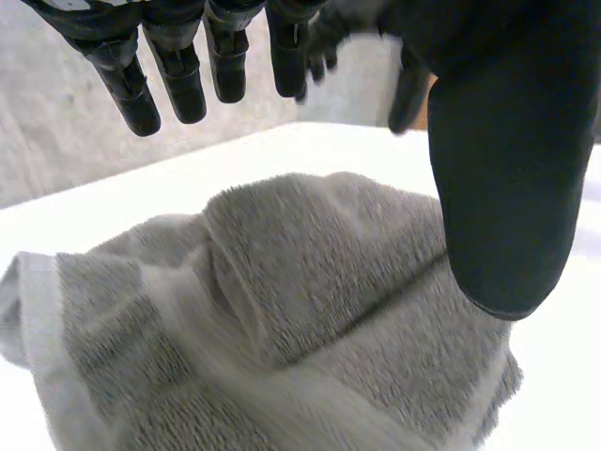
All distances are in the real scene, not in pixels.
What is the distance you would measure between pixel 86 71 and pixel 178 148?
0.222m

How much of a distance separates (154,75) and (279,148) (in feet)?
0.945

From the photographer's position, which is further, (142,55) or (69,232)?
(142,55)

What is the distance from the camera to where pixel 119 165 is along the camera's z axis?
2.399ft

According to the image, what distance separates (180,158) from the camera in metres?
0.793

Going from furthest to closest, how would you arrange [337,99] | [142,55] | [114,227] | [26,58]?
[337,99] > [142,55] > [26,58] > [114,227]

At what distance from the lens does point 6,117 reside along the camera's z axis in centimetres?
58.9

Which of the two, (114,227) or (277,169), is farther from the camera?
(277,169)

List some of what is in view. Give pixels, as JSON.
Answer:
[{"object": "towel", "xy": [310, 282]}]

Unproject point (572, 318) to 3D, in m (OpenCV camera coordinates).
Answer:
(0.221, 0.073, 0.298)

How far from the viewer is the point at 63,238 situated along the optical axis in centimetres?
46.2

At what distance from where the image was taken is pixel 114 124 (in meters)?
0.706

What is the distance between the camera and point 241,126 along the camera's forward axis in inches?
36.23

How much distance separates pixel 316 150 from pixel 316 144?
0.195ft

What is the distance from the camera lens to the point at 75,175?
2.230 ft

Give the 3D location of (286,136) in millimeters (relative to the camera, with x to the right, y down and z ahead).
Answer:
(-34, -219, 878)

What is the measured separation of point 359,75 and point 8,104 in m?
0.950

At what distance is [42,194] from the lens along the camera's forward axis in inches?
25.52
